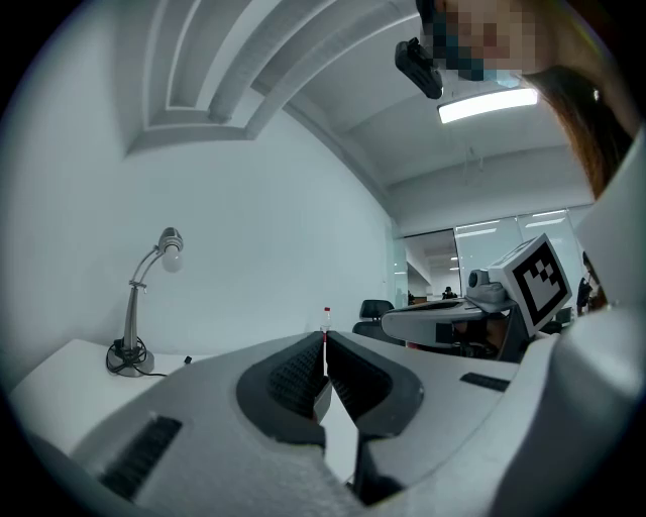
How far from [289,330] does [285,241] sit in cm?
48.5

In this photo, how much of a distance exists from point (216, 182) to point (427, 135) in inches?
109.75

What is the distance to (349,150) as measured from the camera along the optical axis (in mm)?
1846

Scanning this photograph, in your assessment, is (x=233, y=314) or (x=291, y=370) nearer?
(x=291, y=370)

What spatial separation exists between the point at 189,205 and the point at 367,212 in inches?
63.03

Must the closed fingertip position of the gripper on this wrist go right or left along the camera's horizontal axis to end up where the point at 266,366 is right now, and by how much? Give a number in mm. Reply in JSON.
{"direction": "left", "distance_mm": 34}

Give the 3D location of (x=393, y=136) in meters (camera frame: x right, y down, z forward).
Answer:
(1.038, -1.837, 1.834)

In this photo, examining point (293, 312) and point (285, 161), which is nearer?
point (293, 312)

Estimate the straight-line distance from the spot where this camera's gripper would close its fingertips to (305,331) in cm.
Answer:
83.3

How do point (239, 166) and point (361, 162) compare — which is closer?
point (239, 166)

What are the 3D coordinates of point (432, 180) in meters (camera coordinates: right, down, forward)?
(1.999, -1.443, 2.299)

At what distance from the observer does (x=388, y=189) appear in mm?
2798

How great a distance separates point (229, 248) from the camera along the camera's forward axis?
0.599 m

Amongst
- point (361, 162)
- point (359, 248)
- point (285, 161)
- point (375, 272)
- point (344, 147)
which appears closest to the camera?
point (285, 161)

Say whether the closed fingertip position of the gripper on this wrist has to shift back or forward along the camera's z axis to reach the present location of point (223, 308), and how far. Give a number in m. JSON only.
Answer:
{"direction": "forward", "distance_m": 0.440}

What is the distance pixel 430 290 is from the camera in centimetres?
468.0

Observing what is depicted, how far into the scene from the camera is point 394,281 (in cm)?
201.3

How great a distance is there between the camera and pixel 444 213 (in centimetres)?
213.5

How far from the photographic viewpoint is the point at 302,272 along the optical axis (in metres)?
0.883

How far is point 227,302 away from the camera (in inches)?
22.30

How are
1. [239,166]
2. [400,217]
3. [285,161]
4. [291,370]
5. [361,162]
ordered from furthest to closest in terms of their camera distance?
[400,217], [361,162], [285,161], [239,166], [291,370]

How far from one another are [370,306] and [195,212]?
1.445 metres

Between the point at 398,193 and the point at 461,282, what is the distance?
1.935 metres

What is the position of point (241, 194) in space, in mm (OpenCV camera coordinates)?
(-402, -310, 657)

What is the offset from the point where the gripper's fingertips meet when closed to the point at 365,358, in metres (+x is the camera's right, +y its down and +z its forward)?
(0.012, -0.004, -0.044)

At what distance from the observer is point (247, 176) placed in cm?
68.5

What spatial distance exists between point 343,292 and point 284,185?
0.861 meters
